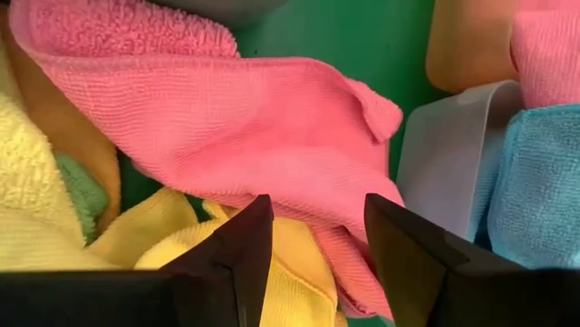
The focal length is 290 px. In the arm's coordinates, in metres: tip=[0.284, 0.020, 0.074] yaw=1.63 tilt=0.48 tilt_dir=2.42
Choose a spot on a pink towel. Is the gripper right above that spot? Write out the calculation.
Pink towel: at (263, 118)
Where the gripper would land: (285, 200)
Error right in the picture ≈ -0.008 m
Error up in the picture ≈ 0.041 m
Picture right, in the arm's axes = (cos(yaw), sin(yaw)) = (cos(1.63), sin(1.63)) = (-0.059, 0.998)
Picture up, in the arm's axes = (-sin(yaw), cos(yaw)) = (-0.998, -0.059)
Move = error right * picture right + error up * picture up = -0.008 * (-0.059, 0.998) + 0.041 * (-0.998, -0.059) = (-0.040, -0.010) m
Target = tip + move = (0.284, 0.020) + (-0.040, -0.010) = (0.244, 0.010) m
Distance to move = sqrt((-0.040)^2 + (-0.010)^2) = 0.041 m
Lined up (within 0.02 m)? 0.041 >= 0.02, so no
